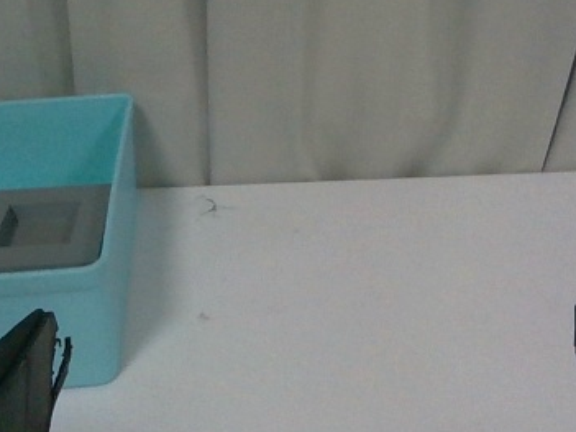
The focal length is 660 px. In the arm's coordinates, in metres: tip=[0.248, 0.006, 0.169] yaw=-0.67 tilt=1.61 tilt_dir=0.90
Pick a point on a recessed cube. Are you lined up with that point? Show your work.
Recessed cube: at (23, 227)
Where the gripper would land, going straight down: below the picture
Offset right in the picture: about -0.163 m
Offset up in the picture: about 0.298 m
Picture right, in the arm's axes = (cos(yaw), sin(yaw)) = (cos(-0.67), sin(-0.67)) = (0.784, -0.621)
Picture up, in the arm's axes = (-sin(yaw), cos(yaw)) = (0.621, 0.784)
Move = offset right * picture right + offset up * picture up = -0.163 * (0.784, -0.621) + 0.298 * (0.621, 0.784) = (0.057, 0.335) m
Target = tip + move = (0.248, 0.006) + (0.057, 0.335) = (0.305, 0.341) m
Length of the move = sqrt(0.057^2 + 0.335^2) = 0.340 m
Lined up (within 0.02 m)? 0.340 >= 0.02, so no
